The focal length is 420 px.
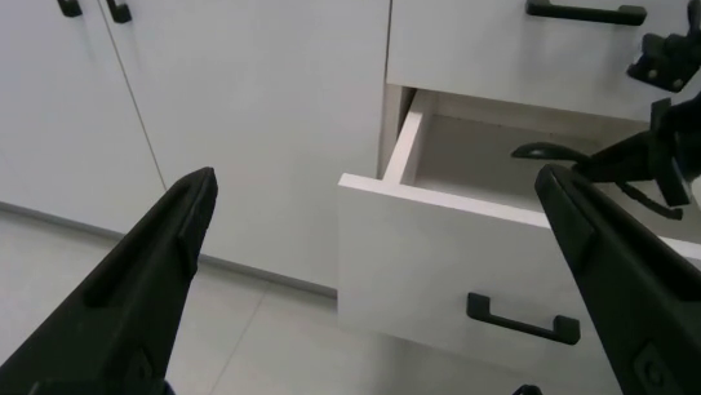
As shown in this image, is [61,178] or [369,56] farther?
[61,178]

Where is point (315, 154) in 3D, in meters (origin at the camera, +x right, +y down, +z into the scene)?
(-0.050, -0.061, 0.600)

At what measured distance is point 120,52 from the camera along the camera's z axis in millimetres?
583

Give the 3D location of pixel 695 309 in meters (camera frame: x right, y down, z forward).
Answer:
(0.063, 0.020, 0.076)

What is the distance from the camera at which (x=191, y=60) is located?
559 mm

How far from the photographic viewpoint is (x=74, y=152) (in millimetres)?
741

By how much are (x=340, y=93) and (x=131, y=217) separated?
529 millimetres

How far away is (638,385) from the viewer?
85 millimetres

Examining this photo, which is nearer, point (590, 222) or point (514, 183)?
point (590, 222)

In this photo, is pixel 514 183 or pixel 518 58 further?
pixel 514 183

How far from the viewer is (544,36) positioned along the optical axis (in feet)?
1.41

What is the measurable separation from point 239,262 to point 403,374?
0.37 metres

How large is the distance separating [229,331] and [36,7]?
1.992ft

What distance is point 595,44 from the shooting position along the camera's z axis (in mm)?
423

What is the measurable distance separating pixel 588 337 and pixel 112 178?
764 millimetres

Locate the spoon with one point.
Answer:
(542, 152)

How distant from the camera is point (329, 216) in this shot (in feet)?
2.21

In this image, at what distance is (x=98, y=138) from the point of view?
2.296ft
